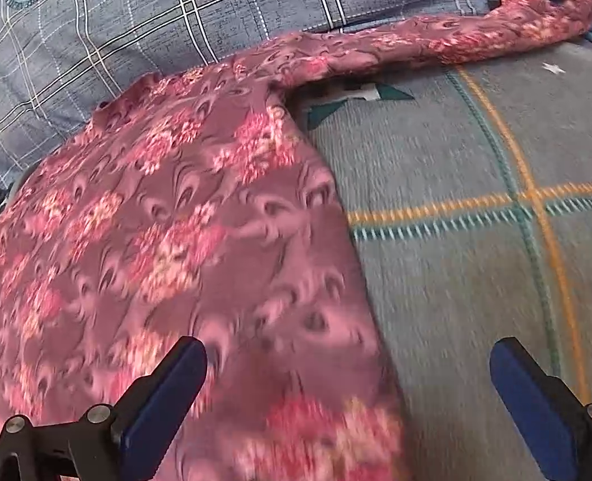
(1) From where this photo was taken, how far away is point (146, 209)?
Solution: 229 millimeters
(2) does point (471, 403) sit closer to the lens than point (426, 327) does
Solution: yep
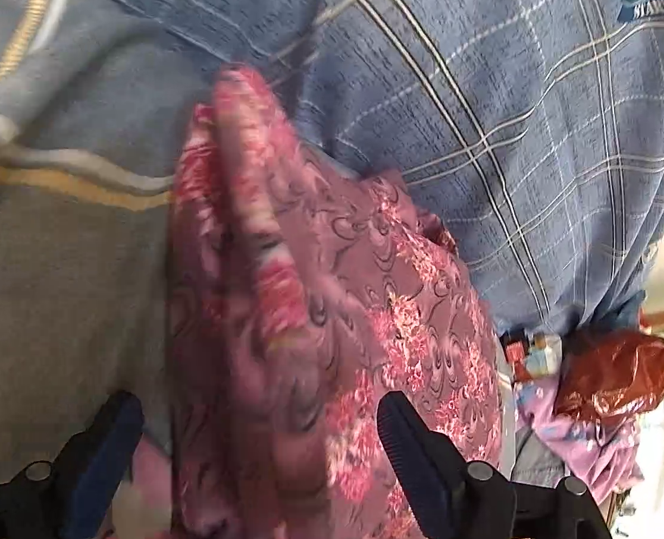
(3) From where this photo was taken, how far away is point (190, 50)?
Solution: 168 millimeters
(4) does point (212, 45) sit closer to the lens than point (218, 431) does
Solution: nope
